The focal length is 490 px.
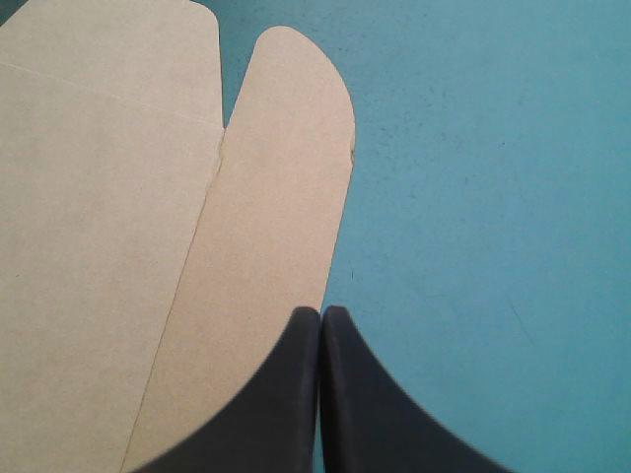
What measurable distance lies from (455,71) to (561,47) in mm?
92

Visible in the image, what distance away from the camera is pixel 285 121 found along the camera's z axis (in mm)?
373

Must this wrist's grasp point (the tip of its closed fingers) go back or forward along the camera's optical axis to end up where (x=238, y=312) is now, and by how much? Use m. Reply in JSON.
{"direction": "forward", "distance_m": 0.210}

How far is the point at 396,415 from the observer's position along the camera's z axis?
7.4 centimetres

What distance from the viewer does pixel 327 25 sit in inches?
15.58

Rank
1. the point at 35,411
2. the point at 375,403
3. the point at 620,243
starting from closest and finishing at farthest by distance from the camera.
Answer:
the point at 375,403 < the point at 35,411 < the point at 620,243

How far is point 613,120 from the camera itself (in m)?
0.385

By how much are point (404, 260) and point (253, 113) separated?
158 mm

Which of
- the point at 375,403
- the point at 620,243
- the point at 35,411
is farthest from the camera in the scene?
the point at 620,243

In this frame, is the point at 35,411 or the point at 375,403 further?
the point at 35,411

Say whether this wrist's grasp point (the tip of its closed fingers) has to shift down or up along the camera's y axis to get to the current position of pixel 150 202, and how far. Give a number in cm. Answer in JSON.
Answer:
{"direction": "up", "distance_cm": 4.0}

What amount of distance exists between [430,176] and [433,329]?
112mm

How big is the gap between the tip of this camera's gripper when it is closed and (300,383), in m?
0.039

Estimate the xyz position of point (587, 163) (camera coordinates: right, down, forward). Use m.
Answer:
(0.208, -0.039, 0.375)

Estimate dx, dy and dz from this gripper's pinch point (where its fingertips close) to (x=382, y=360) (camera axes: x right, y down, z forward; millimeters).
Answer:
(45, 67, 209)

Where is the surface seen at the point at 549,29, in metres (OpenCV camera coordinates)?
(0.193, -0.152, 0.404)

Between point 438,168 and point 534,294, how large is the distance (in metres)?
0.112

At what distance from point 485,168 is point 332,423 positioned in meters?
0.320

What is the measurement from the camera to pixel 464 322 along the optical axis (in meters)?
0.340

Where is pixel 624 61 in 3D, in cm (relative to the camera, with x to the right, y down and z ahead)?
(25.2, -12.4, 40.0)

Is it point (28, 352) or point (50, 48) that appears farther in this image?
point (50, 48)

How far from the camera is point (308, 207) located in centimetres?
35.6

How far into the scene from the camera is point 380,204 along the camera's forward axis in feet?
1.179

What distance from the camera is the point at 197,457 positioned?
2.41 inches

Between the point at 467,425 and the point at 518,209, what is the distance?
0.512 ft

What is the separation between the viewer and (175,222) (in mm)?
346
